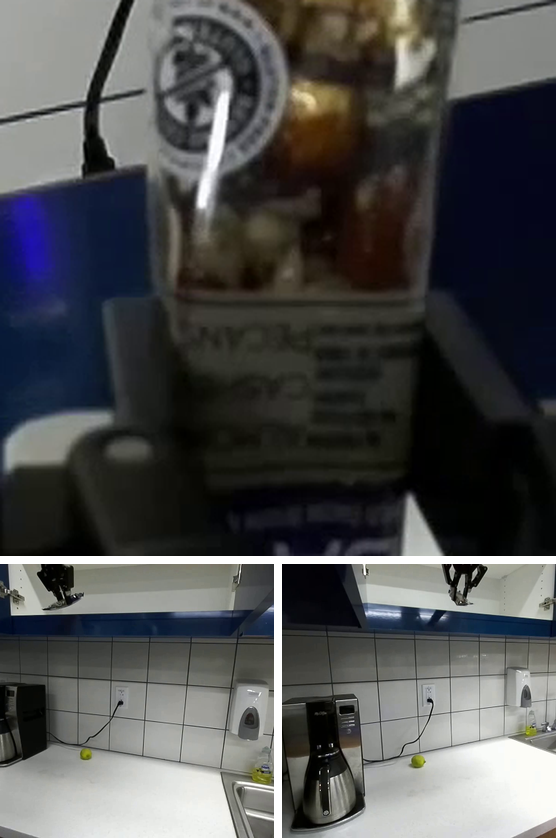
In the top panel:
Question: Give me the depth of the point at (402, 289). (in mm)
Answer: The point at (402, 289) sits about 152 mm away.

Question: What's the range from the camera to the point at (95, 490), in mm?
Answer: The depth is 119 mm.

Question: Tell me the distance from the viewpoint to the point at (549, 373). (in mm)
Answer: Its depth is about 234 mm.

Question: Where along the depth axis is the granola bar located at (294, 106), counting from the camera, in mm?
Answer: 143 mm or so.

